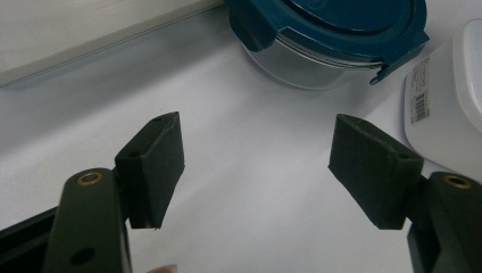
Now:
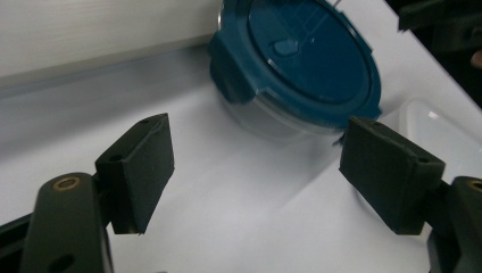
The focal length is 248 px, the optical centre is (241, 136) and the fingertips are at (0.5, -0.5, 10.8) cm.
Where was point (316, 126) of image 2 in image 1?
[351, 62]
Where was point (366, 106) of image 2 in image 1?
[407, 31]
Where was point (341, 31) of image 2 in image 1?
out of view
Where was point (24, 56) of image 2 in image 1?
[63, 36]
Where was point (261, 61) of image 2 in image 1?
[282, 1]
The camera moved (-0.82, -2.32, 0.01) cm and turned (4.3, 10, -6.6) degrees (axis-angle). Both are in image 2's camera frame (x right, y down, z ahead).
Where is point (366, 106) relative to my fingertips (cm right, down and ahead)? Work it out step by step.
Same point in image 1: (407, 31)
Lens distortion: small
Corrected for the turn = (407, 31) rotated by (-4.3, -10, 6.6) degrees = (356, 76)
Shift in y = 76 - 106 = -30 px
Pixels from centre = 76 - 136 = -60 px
Depth = (focal length · move down - pixels from centre · move ahead) / shift = (248 · (-2.32) - (-60) · 0.01) / (-30) = (-575.36 - (-0.6)) / (-30) = -574.76 / (-30) = 19.2 cm
Right of the camera = (x - centre x) · depth / focal length = (366 - 241) · 19.2 / 248 = 9.7 cm
Down from the camera = (y - centre y) · depth / focal length = (106 - 136) · 19.2 / 248 = -2.3 cm
Offset = (right, down, depth) - fingertips = (9.7, -2.3, 19.2) - (0.5, -0.5, 10.8) = (9.2, -1.8, 8.4) cm
If I closed now, would that point be between the fingertips? no
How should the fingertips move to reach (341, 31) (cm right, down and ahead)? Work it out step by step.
Same point in image 1: out of view, so can't triangulate
Depth by eye ≈ 21.9 cm
Right of the camera ≈ 9.0 cm
Down from the camera ≈ -9.4 cm
Offset = (right, down, depth) - fingertips = (9.0, -9.4, 21.9) - (0.5, -0.5, 10.8) = (8.5, -8.9, 11.1) cm
If I closed now, would that point be between the fingertips? no
